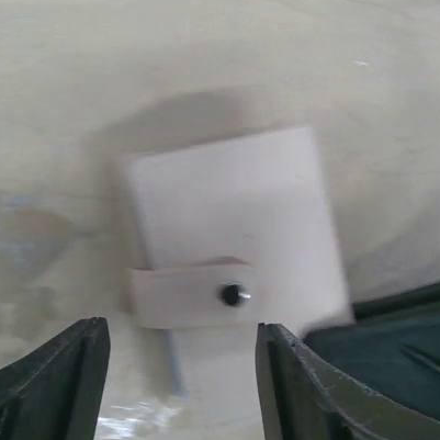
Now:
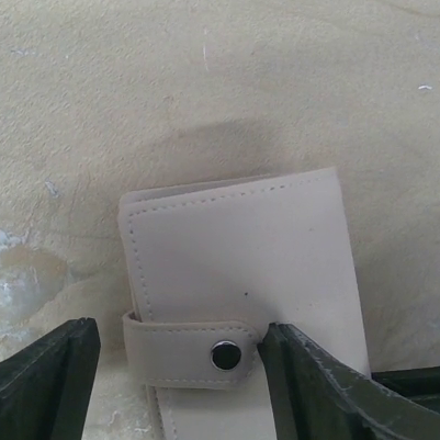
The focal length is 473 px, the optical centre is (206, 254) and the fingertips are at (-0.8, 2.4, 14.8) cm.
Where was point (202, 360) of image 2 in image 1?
[209, 300]
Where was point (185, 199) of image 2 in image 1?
[185, 154]
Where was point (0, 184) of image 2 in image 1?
[4, 148]
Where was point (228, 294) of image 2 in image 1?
[229, 238]
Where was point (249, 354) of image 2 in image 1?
[253, 291]
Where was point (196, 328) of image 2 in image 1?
[202, 271]
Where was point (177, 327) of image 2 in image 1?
[183, 272]
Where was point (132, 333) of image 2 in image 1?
[140, 282]
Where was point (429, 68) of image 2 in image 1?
[363, 47]
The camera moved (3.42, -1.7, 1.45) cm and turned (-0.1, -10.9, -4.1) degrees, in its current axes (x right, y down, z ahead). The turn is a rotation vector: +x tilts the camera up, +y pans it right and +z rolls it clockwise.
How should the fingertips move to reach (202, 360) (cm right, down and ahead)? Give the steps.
Match in image 1: (209, 300)
Lens distortion: small
With the camera's turn undone = (209, 300) rotated by (0.1, 10.9, 4.1) degrees = (297, 303)
Disparity in x = 297 - 202 = 95 px
Pixels from centre = 297 - 206 = 91 px
Depth = (focal length * move right - pixels from centre * move ahead) / disparity = (473 * 3.42 - 91 * 1.45) / 95 = (1617.66 - 131.95) / 95 = 1485.71 / 95 = 15.6 cm
Right of the camera = (x - centre x) * depth / focal length = (202 - 206) * 15.6 / 473 = -0.1 cm
Down from the camera = (y - centre y) * depth / focal length = (360 - 254) * 15.6 / 473 = 3.5 cm
Offset = (right, down, depth) - fingertips = (-0.1, 3.5, 15.6) - (-0.8, 2.4, 14.8) = (0.7, 1.1, 0.8) cm
Would the fingertips close on that exact spot? maybe
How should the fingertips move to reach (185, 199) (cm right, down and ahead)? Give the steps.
Match in image 1: (185, 154)
Lens distortion: small
With the camera's turn undone = (185, 154) rotated by (0.1, 10.9, 4.1) degrees = (283, 154)
Disparity in x = 283 - 185 = 98 px
Pixels from centre = 283 - 206 = 77 px
Depth = (focal length * move right - pixels from centre * move ahead) / disparity = (473 * 3.42 - 77 * 1.45) / 98 = (1617.66 - 111.65) / 98 = 1506.01 / 98 = 15.4 cm
Right of the camera = (x - centre x) * depth / focal length = (185 - 206) * 15.4 / 473 = -0.7 cm
Down from the camera = (y - centre y) * depth / focal length = (199 - 254) * 15.4 / 473 = -1.8 cm
Offset = (right, down, depth) - fingertips = (-0.7, -1.8, 15.4) - (-0.8, 2.4, 14.8) = (0.1, -4.2, 0.6) cm
Would the fingertips close on that exact spot? no
